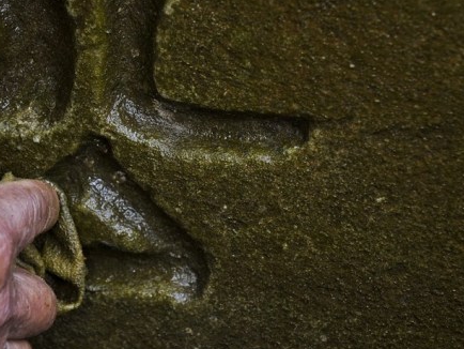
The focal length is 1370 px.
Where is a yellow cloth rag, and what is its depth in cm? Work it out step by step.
Position in the image: (53, 253)
Endpoints: (6, 173), (81, 302)
Size in pixels = √((81 - 6)² + (302 - 173)²) = 149 px
Physical size ≈ 5.8 cm
Distance from the camera = focal length × physical size / size in pixels = 1370 × 5.8 / 149 = 53.3 cm
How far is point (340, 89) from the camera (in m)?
0.490
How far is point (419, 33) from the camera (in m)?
0.474
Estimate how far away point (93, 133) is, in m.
0.521
